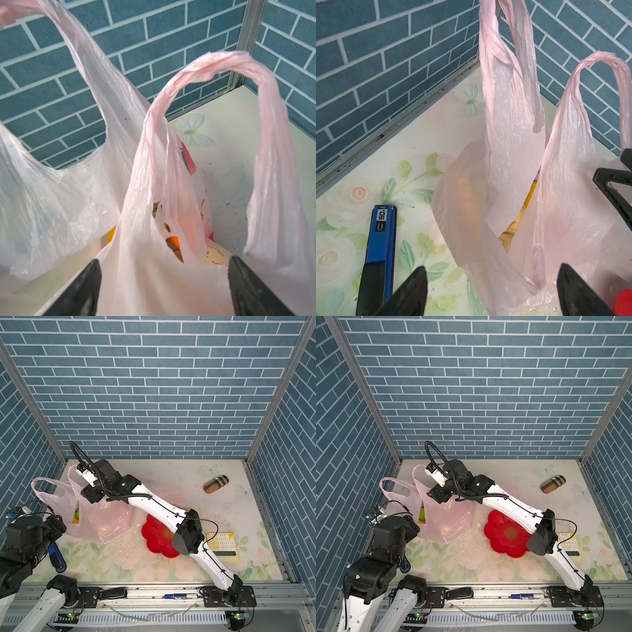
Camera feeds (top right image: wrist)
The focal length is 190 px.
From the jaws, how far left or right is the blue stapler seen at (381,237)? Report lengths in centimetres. Around 16.3 cm left.
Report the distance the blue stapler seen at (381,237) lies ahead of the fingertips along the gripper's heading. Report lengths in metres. 0.142 m or so.
